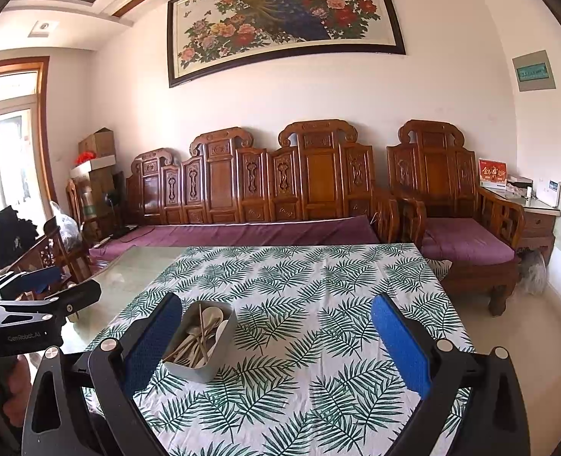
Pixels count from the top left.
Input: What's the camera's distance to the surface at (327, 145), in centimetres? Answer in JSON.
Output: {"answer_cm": 144.2}
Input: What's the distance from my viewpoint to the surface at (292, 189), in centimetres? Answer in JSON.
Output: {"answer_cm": 153.5}
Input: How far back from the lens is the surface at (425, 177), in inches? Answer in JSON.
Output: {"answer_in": 51.4}
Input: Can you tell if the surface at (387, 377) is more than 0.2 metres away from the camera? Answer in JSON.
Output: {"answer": true}
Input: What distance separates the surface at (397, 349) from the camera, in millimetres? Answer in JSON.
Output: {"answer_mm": 86}
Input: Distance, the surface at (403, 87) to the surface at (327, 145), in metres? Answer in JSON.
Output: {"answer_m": 0.708}
